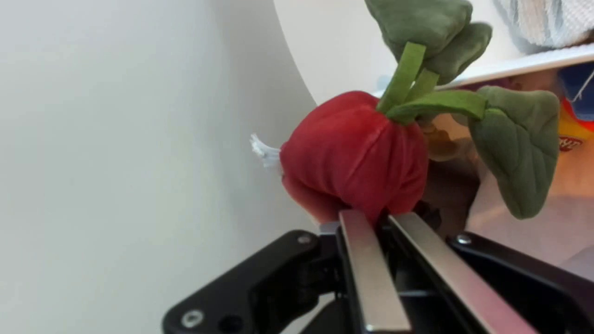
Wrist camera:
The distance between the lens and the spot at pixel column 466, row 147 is 39.9 centimeters.
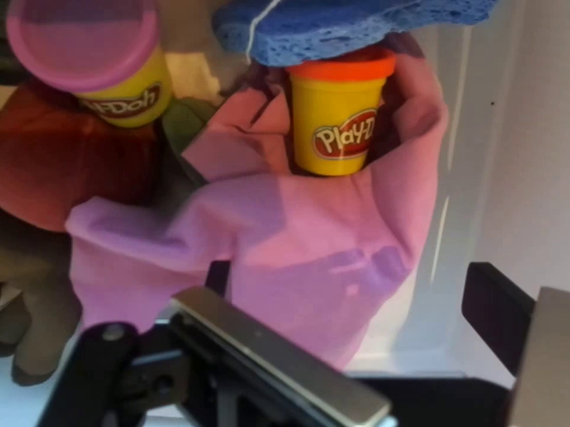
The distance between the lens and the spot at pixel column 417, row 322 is 33.8 centimeters.
